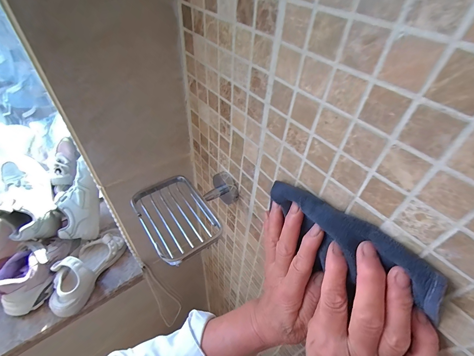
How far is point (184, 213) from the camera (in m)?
0.329
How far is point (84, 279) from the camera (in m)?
0.496
